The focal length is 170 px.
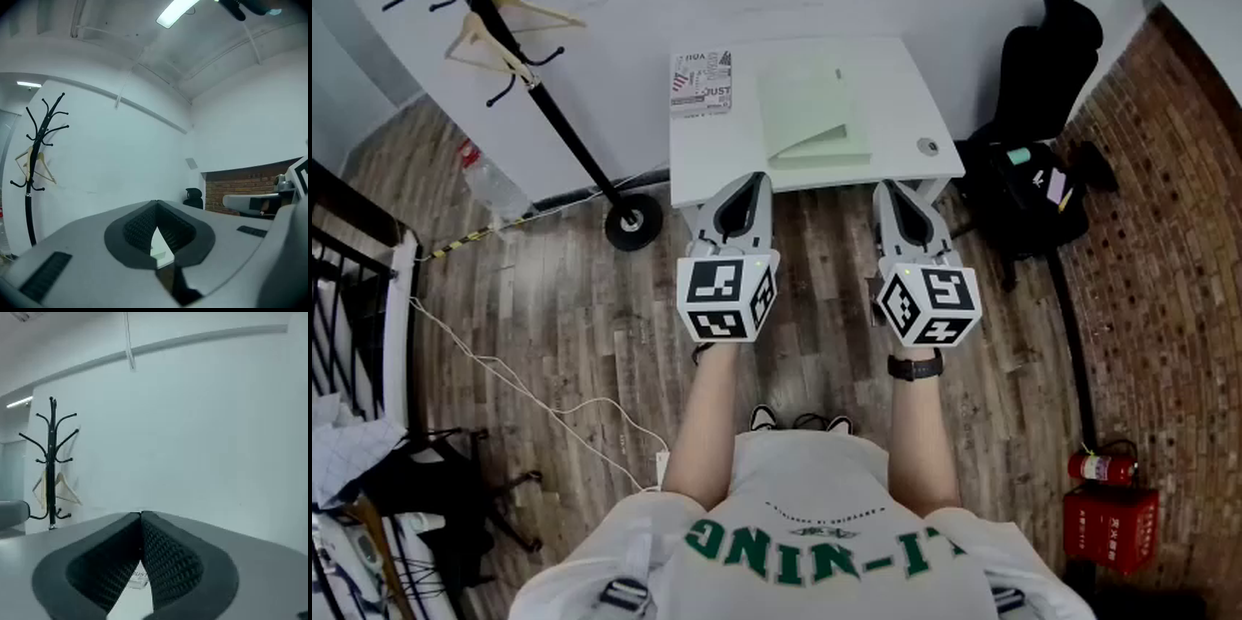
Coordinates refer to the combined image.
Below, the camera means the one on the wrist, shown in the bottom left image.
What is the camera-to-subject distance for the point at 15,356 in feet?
4.616

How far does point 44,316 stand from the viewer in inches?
54.41

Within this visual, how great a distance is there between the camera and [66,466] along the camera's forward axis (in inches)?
45.59

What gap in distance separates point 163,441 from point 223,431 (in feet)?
1.194

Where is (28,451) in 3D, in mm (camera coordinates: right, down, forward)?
(-1098, -86, 1256)

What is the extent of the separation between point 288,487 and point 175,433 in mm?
740

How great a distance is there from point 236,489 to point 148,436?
1.983 feet

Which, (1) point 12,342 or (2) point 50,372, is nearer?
(2) point 50,372

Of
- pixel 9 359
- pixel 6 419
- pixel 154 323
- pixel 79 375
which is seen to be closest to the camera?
pixel 154 323

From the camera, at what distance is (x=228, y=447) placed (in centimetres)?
94.0

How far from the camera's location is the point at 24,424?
1.760m

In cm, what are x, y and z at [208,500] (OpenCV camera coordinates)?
(30.5, 19.8, 94.7)

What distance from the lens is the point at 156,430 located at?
3.397 ft

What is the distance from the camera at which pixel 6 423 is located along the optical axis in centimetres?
190.7

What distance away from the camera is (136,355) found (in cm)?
110.3

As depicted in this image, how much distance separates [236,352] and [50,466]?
1436 millimetres

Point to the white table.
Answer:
[130,608]

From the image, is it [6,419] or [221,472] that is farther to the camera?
[6,419]
